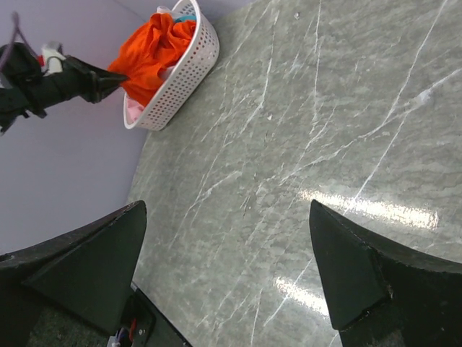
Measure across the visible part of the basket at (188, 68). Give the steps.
Real span: about 30.8 cm
Edges: (142, 127), (204, 16)
Apparent span = sqrt((204 - 142)^2 + (127 - 16)^2) = 127 px
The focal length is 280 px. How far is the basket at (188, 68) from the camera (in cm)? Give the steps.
Depth = focal length * real span / apparent span = 280 * 30.8 / 127 = 67.9 cm
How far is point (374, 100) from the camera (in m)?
0.363
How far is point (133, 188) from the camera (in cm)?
83.5
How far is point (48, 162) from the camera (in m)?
0.757
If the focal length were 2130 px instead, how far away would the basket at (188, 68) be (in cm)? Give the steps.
Depth = focal length * real span / apparent span = 2130 * 30.8 / 127 = 516.6 cm
